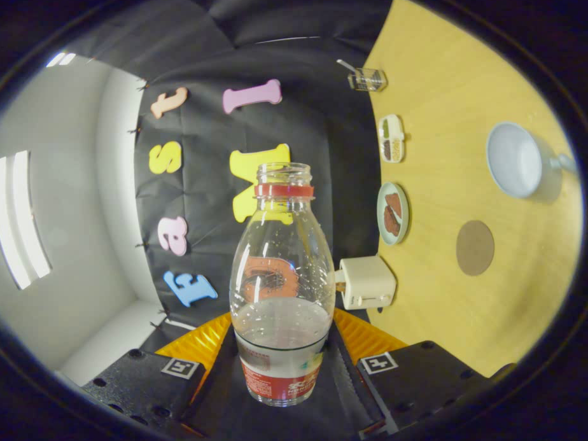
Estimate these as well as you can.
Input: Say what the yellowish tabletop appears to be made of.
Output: Wood
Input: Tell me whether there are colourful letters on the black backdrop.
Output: Yes, there are
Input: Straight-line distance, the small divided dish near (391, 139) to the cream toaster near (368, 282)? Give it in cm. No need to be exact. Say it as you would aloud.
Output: fifty centimetres
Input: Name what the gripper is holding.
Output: A clear bottle
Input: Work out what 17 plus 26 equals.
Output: 43
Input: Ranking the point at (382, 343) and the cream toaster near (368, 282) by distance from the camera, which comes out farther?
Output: the cream toaster near (368, 282)
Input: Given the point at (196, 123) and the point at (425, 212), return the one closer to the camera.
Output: the point at (425, 212)
